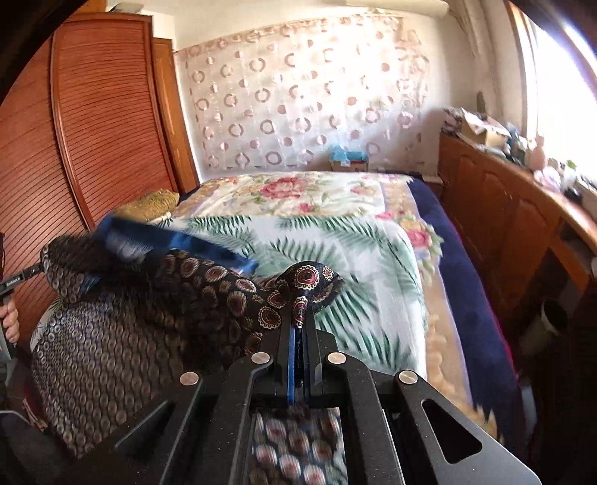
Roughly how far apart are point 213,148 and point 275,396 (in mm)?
2464

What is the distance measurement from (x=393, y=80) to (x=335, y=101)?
0.55m

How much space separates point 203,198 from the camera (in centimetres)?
122.2

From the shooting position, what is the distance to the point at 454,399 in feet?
1.04

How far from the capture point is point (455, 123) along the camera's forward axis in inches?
51.85

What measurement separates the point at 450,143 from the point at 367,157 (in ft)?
2.46

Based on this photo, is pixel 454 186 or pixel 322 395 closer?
pixel 322 395

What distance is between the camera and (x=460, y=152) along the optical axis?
4.311ft

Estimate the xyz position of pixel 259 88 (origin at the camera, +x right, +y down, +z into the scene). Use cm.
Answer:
(-34.0, -148.0, 166.6)

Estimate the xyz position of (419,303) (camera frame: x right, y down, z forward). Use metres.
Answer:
(0.136, 0.053, 0.233)

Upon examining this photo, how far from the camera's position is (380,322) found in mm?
215

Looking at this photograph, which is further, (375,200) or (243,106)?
(243,106)

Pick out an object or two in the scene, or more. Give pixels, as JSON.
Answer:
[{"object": "slatted wooden wardrobe", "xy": [97, 112]}, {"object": "garment", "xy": [123, 336]}, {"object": "cluttered wooden cabinet", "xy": [504, 209]}]

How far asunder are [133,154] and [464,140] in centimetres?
215.1

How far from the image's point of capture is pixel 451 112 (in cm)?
129.5

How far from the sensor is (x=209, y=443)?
41mm

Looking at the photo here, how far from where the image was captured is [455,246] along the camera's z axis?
70.9cm

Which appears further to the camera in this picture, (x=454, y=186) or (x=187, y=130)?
(x=187, y=130)
